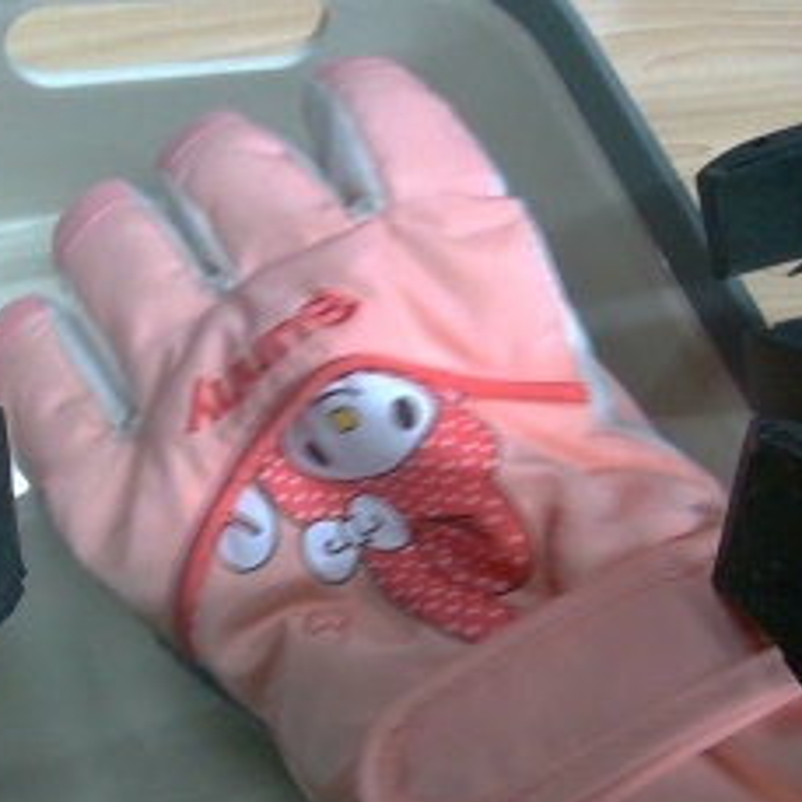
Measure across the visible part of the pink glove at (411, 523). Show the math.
Real size ~ 7.7 cm
Opposite edges: (206, 667), (614, 382)
Size in pixels = sqrt((614 - 206)**2 + (667 - 382)**2) = 498 px
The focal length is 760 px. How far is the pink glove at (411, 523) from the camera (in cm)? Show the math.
Distance = focal length * real size / size in pixels = 760 * 7.7 / 498 = 11.8 cm
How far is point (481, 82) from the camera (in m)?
0.22
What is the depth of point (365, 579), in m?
0.12
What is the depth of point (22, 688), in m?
0.18
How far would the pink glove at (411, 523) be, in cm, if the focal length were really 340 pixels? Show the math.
Distance = focal length * real size / size in pixels = 340 * 7.7 / 498 = 5.3 cm
